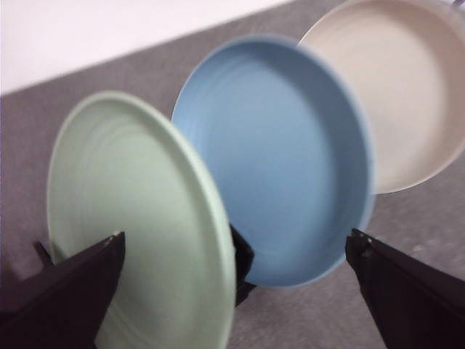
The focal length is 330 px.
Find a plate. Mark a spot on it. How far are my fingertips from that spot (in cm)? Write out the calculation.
Where the fingertips would meet: at (237, 241), depth ≈ 13.3 cm
Plate: at (273, 123), depth ≈ 27.9 cm
Forward = object depth - fingertip depth = 27.9 - 13.3 = 14.6 cm
Right of the fingertips ≈ 3.0 cm
Down from the fingertips ≈ -7.0 cm
Total distance = √(forward² + right² + down²) = √(14.6² + 3.0² + (-7.0)²) = 16.5 cm
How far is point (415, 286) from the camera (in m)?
0.093
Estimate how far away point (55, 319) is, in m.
0.089
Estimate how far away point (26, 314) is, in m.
0.078
